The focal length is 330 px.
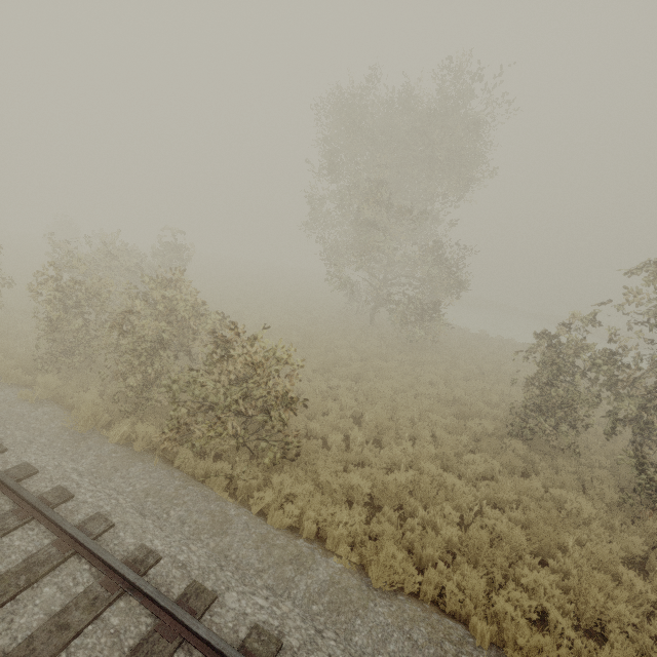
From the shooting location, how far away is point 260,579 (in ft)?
15.9

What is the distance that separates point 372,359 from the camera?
1502cm

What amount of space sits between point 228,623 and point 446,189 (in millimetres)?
18930

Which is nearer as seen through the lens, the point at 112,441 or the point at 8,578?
the point at 8,578

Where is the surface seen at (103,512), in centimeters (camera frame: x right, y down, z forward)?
(-367, 300, 535)

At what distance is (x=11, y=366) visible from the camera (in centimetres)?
959

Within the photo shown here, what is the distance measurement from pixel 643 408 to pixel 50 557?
514 inches

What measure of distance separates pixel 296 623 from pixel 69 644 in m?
2.57

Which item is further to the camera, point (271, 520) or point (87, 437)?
point (87, 437)

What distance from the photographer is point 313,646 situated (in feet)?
13.2

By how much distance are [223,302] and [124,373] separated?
14374 millimetres

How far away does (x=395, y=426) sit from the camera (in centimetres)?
988

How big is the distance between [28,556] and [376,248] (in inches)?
638

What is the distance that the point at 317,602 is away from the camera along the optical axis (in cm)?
467

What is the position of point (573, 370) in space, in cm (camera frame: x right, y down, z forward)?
(737, 125, 988)

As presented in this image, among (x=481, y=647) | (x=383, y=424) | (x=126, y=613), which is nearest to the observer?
(x=126, y=613)

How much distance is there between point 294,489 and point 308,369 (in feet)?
20.1

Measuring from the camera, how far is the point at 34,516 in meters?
5.01

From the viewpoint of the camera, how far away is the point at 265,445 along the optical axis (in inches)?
294

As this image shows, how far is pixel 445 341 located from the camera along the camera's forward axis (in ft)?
72.0

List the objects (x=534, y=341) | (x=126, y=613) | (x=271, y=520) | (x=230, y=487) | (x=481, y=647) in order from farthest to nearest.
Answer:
(x=534, y=341) > (x=230, y=487) > (x=271, y=520) > (x=481, y=647) > (x=126, y=613)

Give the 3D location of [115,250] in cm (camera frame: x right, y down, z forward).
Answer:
(-969, -353, 1495)

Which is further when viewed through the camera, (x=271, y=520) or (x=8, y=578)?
(x=271, y=520)
